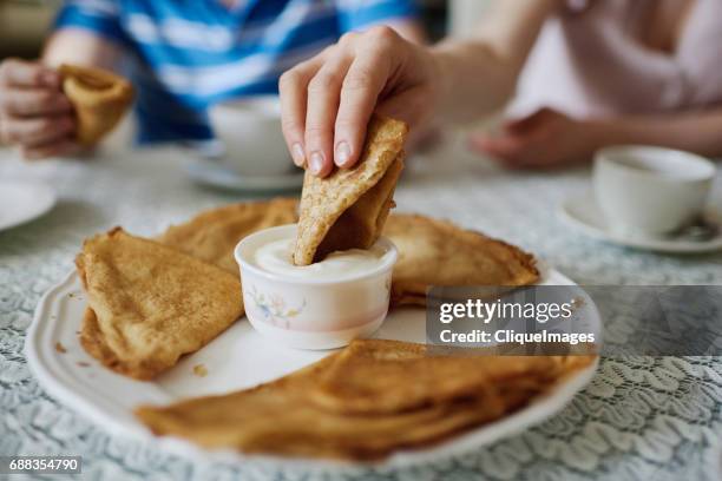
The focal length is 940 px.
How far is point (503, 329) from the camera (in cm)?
54.4
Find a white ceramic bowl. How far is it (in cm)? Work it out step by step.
Position in the image: (313, 298)
Opposite edges: (243, 288), (387, 309)
Size in pixels = sqrt((387 - 243)**2 + (309 - 288)**2) = 146 px
True size ~ 7.8 cm
Distance from the camera = focal length * true size / size in pixels = 940 * 7.8 / 146 = 50.2 cm
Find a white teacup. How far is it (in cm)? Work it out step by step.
Position in the image: (650, 188)
Opposite edges: (593, 188), (709, 189)
Size in pixels = sqrt((709 - 593)**2 + (189 - 188)**2) = 116 px
True size ~ 8.4 cm
Distance from the camera = focal length * true size / size in pixels = 940 * 8.4 / 116 = 68.1 cm
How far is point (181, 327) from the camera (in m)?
0.508
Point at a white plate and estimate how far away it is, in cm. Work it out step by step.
Position in the image: (237, 373)
Opposite edges: (30, 363), (572, 396)
Size in pixels = sqrt((572 - 30)**2 + (396 - 363)**2) = 543 px
True size ~ 27.5 cm
Distance from the camera = focal length * true size / size in pixels = 940 * 27.5 / 543 = 47.6 cm
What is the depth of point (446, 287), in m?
0.568
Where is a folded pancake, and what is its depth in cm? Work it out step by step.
Position in the image: (352, 429)
Opposite edges: (143, 422), (568, 369)
Size in pixels = sqrt((568 - 143)**2 + (422 - 369)**2) = 428 px
True size ~ 19.2 cm
Distance from the camera = focal length * true size / size in pixels = 940 * 19.2 / 428 = 42.2 cm
